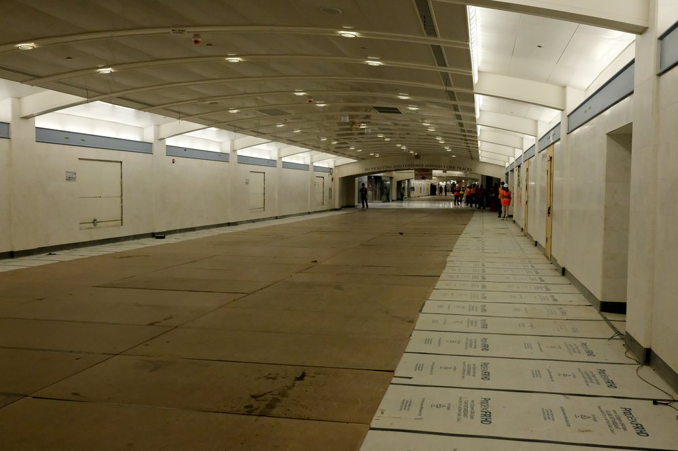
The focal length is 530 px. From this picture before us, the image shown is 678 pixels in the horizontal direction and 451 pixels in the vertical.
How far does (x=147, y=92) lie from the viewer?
13023 millimetres

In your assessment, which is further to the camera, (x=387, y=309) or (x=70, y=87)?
(x=70, y=87)

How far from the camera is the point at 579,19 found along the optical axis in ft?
17.1

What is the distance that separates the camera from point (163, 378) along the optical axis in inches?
173

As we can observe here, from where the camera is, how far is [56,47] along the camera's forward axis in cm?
907

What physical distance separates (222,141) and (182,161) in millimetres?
3369

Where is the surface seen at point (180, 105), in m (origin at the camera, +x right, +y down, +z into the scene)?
(-4.45, -3.35, 14.70)

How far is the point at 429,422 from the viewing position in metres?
3.56

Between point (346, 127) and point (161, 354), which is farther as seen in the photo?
point (346, 127)

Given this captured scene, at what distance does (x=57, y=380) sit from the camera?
4.34 m

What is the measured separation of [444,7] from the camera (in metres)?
6.77

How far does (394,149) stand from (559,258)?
23138 mm

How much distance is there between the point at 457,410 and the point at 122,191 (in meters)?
14.9

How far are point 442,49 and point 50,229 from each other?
10800mm

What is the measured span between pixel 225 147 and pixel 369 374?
19.4 meters

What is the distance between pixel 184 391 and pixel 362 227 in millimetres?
17648

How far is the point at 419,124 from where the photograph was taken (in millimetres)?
20016

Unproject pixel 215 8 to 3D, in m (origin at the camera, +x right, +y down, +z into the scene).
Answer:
(-1.74, -3.07, 7.42)

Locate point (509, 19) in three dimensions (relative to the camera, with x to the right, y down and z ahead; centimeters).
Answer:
(238, -287, 732)

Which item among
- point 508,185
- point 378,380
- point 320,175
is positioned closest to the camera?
point 378,380

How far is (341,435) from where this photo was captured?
339cm

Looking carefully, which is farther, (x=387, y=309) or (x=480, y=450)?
(x=387, y=309)

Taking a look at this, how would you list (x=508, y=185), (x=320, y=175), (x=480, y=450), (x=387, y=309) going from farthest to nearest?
(x=320, y=175) → (x=508, y=185) → (x=387, y=309) → (x=480, y=450)
